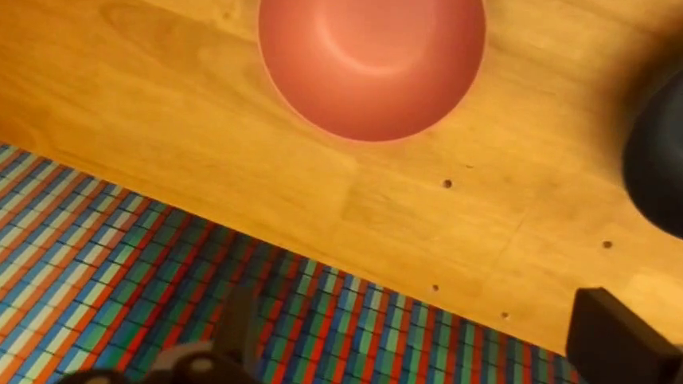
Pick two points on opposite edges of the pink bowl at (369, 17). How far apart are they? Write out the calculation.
Real size: about 18.3 cm
Edge pixels: (260, 48), (483, 48)
Size in pixels = 483 - 260 = 223 px
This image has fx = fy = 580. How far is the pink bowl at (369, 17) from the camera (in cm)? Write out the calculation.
Distance from the camera = focal length * real size / size in pixels = 580 * 18.3 / 223 = 47.6 cm
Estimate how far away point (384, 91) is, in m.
0.527
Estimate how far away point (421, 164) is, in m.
0.563
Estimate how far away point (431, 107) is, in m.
0.500
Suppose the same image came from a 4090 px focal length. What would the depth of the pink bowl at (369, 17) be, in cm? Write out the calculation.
Distance from the camera = focal length * real size / size in pixels = 4090 * 18.3 / 223 = 335.6 cm
